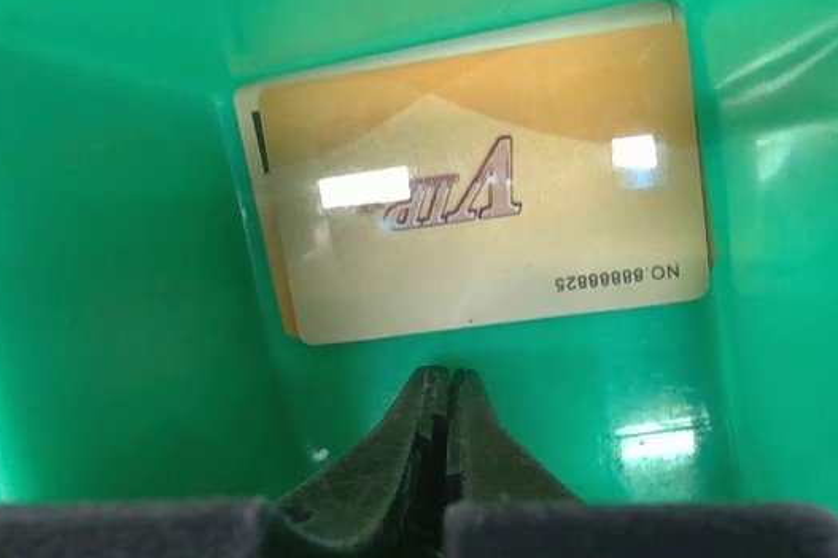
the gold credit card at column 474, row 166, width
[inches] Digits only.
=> 2.2
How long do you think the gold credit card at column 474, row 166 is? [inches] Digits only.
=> 3.5
